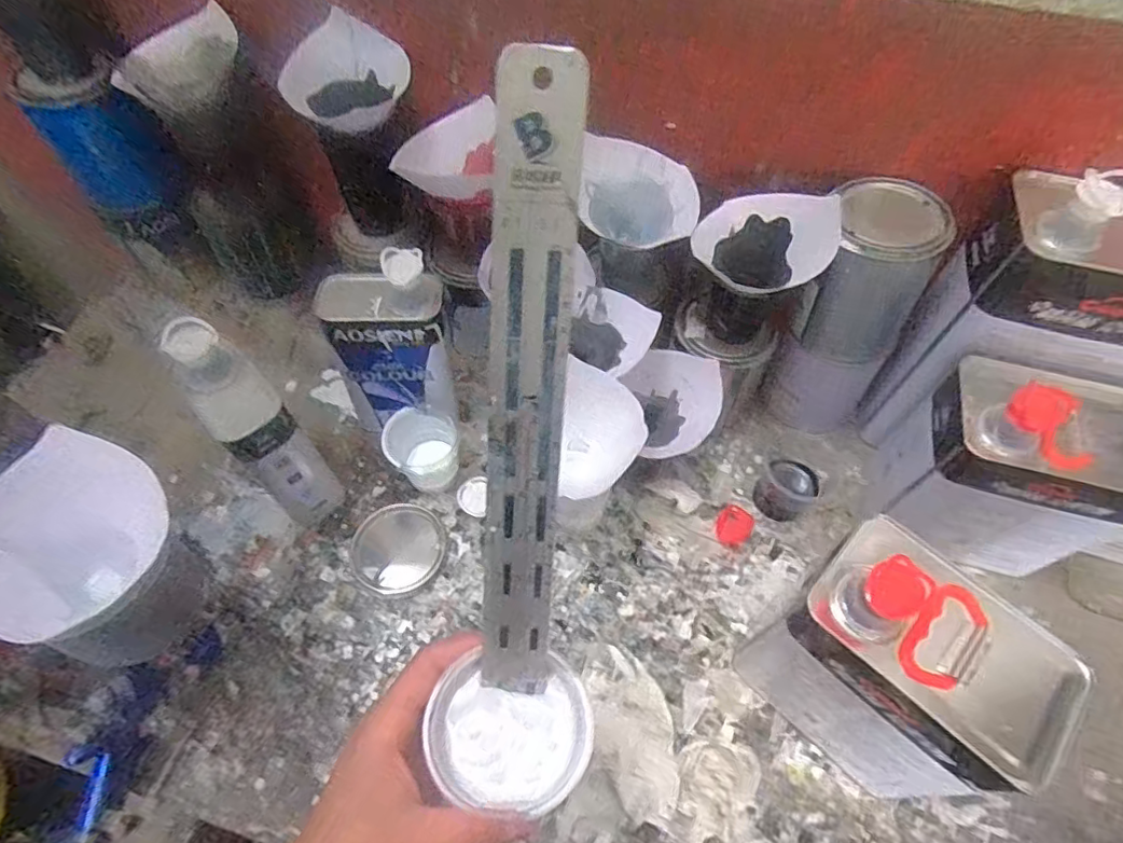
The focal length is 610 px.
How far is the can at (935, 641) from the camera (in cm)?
46.9
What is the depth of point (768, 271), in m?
0.532
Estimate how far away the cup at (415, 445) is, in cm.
65.6
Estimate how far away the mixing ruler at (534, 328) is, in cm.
25.8
